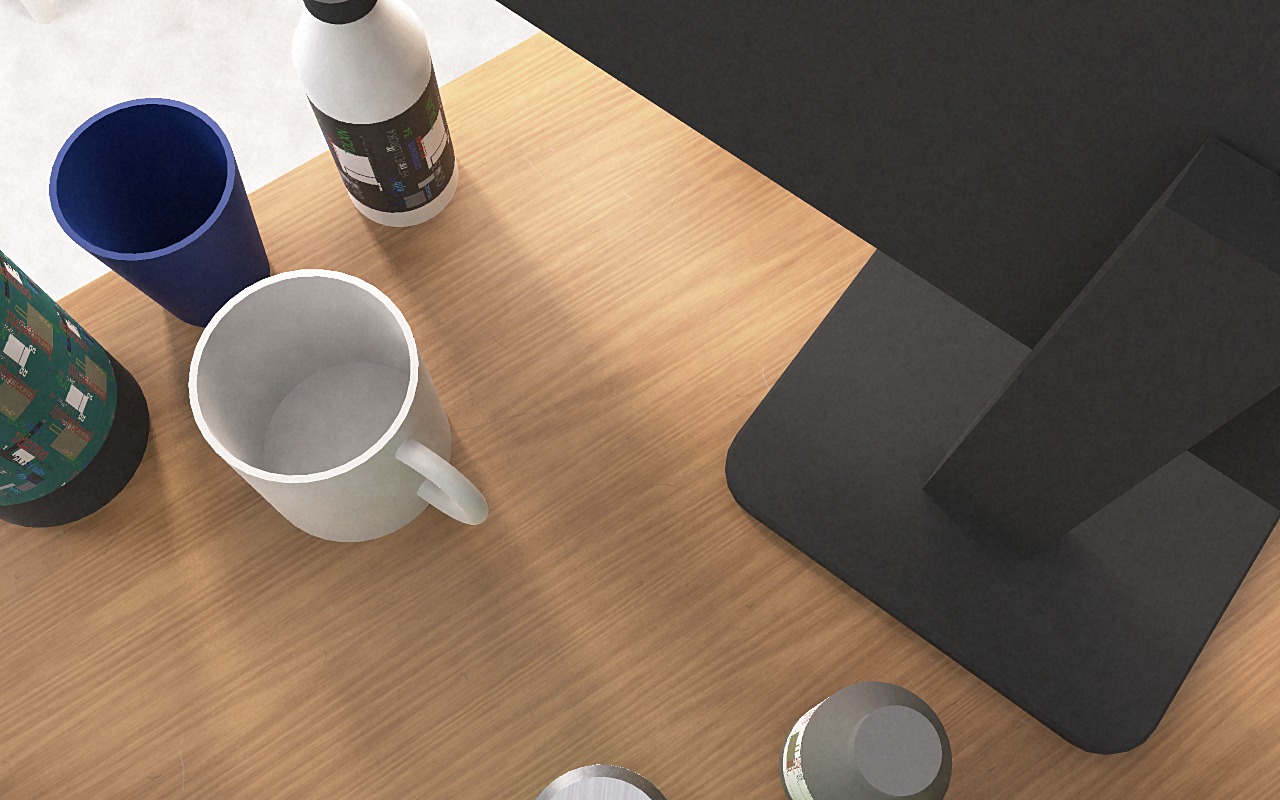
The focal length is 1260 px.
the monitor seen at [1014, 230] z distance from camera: 41.1 cm
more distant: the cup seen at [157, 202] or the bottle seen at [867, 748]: The cup
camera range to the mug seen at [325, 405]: 58.5 cm
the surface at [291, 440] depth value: 57.9 cm
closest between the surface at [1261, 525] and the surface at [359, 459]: The surface at [359, 459]
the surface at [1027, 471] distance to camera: 48.5 cm
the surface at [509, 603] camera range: 55.9 cm
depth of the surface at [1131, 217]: 36.9 cm
